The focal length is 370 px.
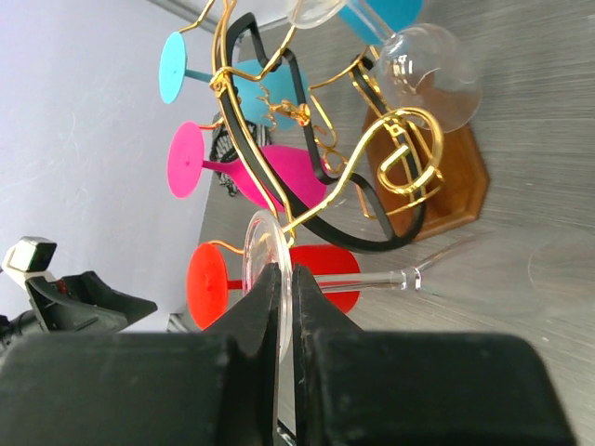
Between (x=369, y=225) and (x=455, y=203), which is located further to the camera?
(x=369, y=225)

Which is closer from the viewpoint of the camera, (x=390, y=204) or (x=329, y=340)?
(x=329, y=340)

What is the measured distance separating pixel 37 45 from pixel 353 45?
22.79 inches

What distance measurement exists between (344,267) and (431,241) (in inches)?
5.00

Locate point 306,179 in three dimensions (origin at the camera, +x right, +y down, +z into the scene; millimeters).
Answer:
(16, -54, 416)

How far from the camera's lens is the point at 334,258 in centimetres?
38.7

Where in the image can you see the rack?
[280,111]

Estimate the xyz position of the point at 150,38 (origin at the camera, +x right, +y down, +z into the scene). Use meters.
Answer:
(-0.309, -0.409, 0.785)

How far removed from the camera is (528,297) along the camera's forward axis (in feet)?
1.177

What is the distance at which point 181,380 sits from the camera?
0.033 metres

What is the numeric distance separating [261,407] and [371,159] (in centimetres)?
47.9

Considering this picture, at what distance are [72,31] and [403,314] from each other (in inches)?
30.84

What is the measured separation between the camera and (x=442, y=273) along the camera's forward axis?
1.361ft

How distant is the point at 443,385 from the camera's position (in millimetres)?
32

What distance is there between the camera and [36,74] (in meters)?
0.678

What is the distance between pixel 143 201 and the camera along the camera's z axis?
85.6 centimetres

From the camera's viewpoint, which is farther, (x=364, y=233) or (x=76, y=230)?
(x=76, y=230)

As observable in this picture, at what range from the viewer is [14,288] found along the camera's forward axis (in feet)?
2.322
